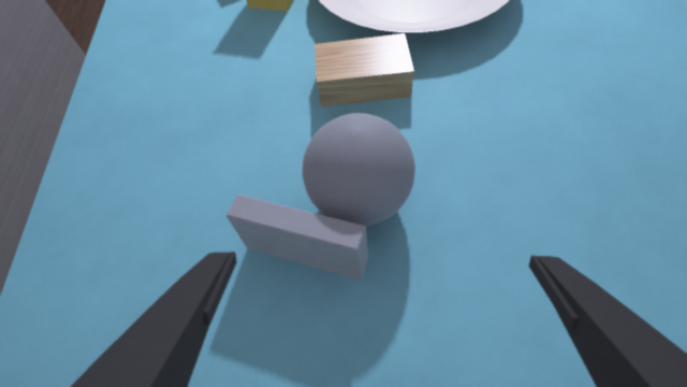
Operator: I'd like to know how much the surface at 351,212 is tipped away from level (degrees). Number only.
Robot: 80
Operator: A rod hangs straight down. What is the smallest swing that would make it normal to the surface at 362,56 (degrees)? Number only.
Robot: 0
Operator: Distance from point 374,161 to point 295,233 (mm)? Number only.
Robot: 55
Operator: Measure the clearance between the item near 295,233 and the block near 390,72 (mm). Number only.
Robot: 112
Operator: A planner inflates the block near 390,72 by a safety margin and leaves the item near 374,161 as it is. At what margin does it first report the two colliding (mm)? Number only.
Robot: 56
